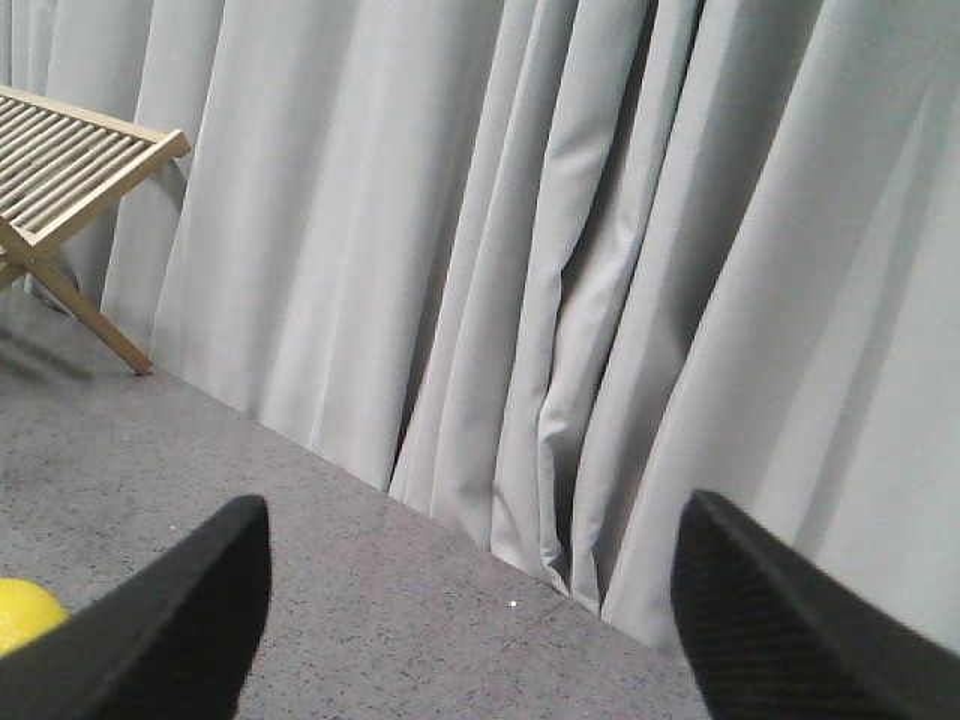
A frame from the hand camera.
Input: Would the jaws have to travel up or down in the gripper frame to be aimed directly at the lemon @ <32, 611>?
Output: down
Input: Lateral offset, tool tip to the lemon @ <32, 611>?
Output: 19.9 cm left
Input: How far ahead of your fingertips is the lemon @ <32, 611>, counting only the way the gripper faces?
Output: 17.0 cm
